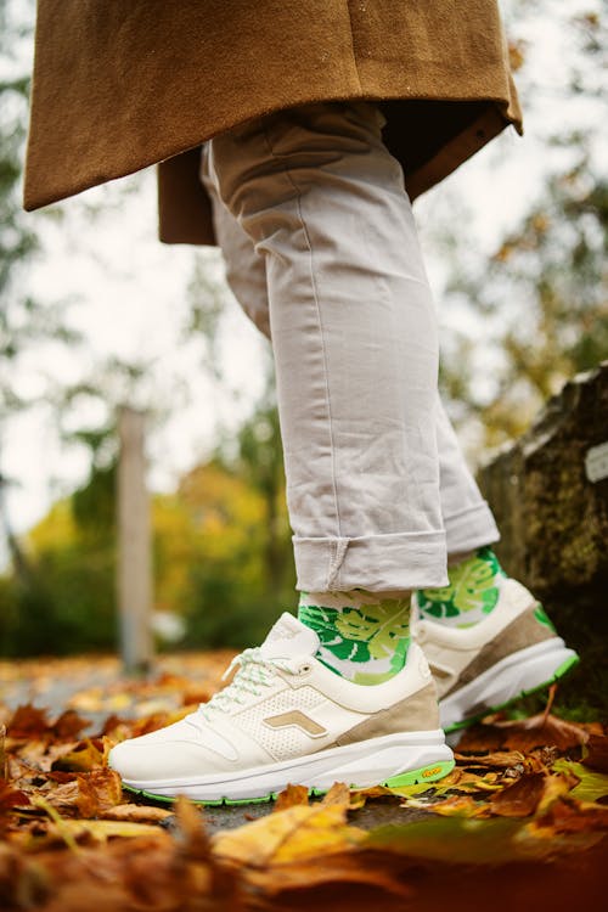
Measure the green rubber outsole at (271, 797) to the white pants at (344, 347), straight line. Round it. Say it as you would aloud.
thirty-nine centimetres

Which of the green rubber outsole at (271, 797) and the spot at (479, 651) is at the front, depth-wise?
the green rubber outsole at (271, 797)

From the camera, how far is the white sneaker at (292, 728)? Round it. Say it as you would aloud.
one hundred six centimetres

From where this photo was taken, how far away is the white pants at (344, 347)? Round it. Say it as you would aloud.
one hundred six centimetres

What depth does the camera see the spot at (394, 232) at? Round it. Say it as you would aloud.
one hundred ten centimetres

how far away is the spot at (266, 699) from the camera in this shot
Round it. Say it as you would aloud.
one hundred six centimetres

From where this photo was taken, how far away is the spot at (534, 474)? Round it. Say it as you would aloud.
one hundred fifty-two centimetres

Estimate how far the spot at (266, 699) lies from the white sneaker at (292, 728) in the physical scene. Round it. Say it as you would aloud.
three centimetres

